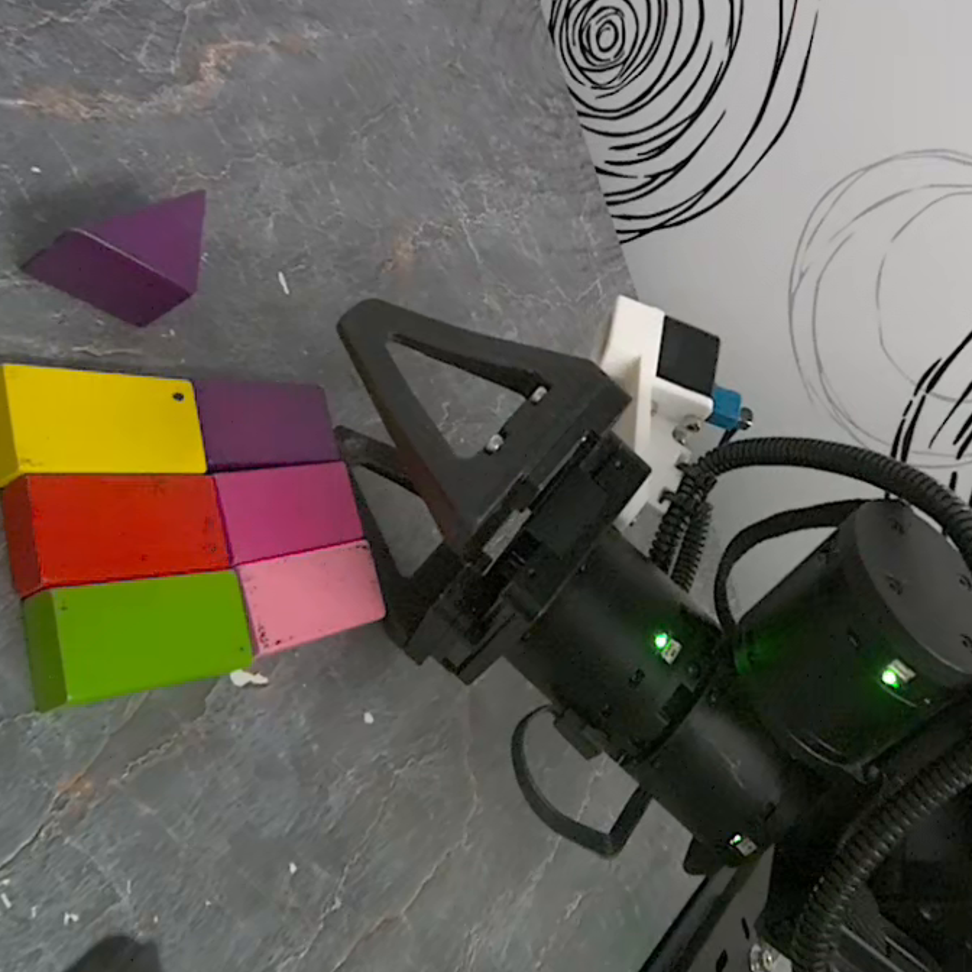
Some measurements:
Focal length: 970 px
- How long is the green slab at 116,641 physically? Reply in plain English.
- Best guess, 6.1 cm.
